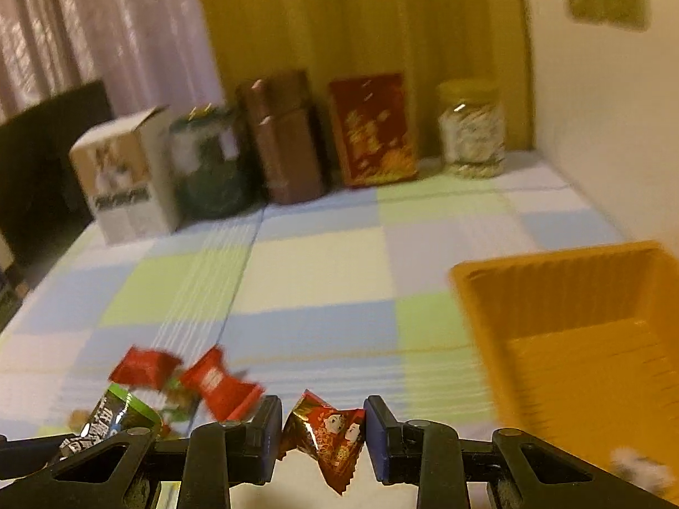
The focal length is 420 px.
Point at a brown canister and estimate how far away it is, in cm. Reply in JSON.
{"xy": [278, 103], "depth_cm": 52.0}
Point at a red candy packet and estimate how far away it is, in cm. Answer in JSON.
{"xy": [322, 431], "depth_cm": 13.2}
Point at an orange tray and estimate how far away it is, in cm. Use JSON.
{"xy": [605, 349], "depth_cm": 28.2}
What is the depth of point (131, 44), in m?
1.204
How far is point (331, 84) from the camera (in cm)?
49.5
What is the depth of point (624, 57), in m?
0.295
